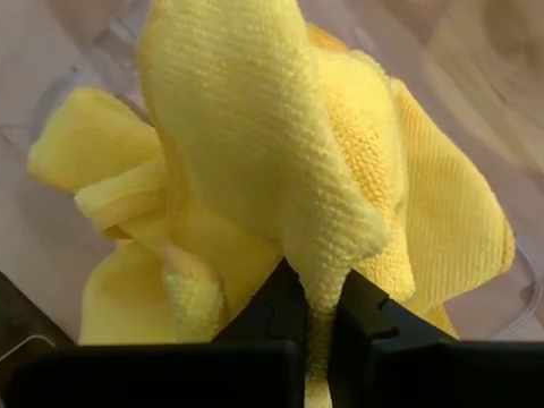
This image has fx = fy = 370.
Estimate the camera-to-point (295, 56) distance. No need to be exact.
Around 7 centimeters.
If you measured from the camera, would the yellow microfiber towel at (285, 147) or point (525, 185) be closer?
The yellow microfiber towel at (285, 147).
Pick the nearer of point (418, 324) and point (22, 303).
Point (418, 324).
